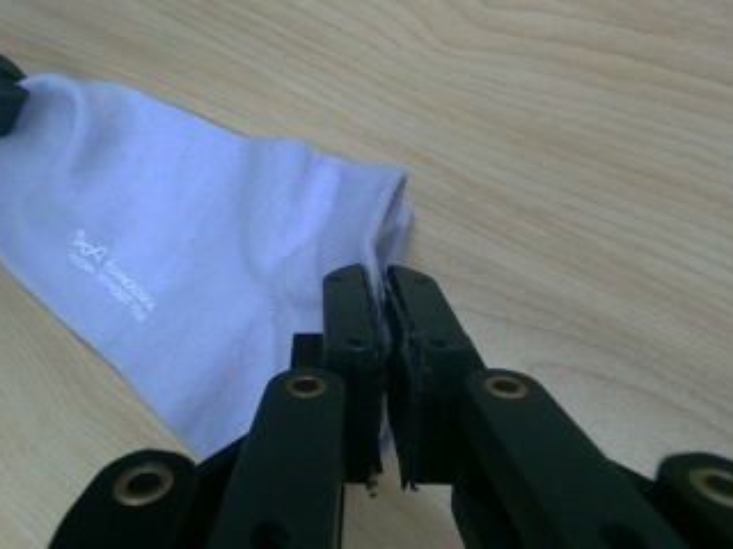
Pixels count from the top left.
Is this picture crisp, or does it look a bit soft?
It looks a bit soft, with fine details such as the small printed lettering slightly blurred.
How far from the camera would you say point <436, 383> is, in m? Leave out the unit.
0.075
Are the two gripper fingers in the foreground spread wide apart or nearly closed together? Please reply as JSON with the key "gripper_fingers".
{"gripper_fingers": "nearly closed together"}
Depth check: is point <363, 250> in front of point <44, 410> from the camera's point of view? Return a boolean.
True
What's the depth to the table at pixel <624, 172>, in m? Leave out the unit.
0.163
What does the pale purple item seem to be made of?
It seems to be made of a soft knitted fabric.
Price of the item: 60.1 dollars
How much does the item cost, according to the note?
The item costs 60.1 dollars.
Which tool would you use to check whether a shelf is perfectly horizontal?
A spirit level
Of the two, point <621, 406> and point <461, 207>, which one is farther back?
point <461, 207>
